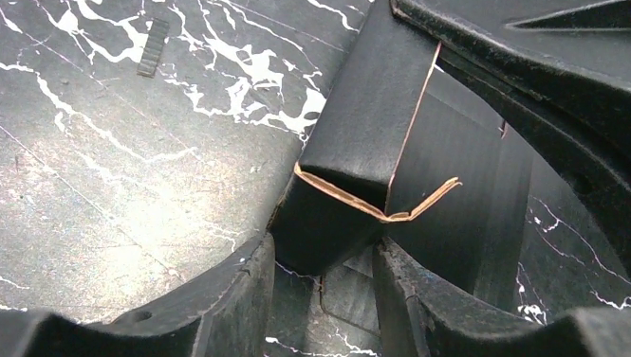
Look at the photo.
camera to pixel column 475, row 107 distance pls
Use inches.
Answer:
9.7 inches.
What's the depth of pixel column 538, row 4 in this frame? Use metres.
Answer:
It's about 0.120 metres away.
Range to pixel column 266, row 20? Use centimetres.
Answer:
21.3 centimetres, roughly.
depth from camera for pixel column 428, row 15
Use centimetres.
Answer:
Somewhere near 11.8 centimetres.
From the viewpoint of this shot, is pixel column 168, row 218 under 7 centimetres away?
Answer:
no
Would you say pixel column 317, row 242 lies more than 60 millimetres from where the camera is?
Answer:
yes
